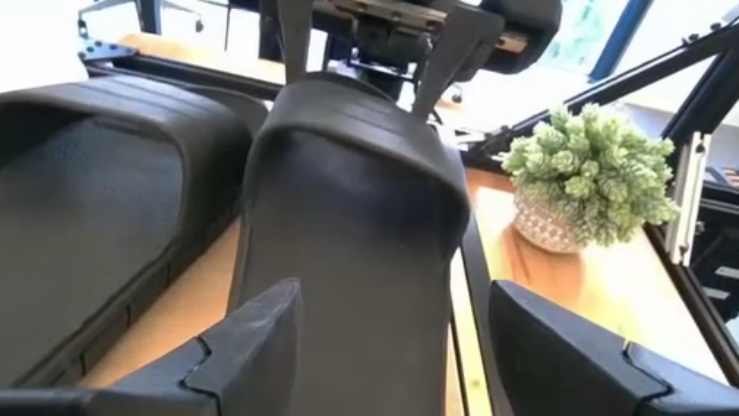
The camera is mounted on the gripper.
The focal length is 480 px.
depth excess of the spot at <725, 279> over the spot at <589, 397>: 58.6cm.
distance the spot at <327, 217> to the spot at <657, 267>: 48.5cm.
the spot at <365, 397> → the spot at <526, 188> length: 37.1cm.
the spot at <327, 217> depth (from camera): 18.6cm.
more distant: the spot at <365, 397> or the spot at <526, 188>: The spot at <526, 188>.
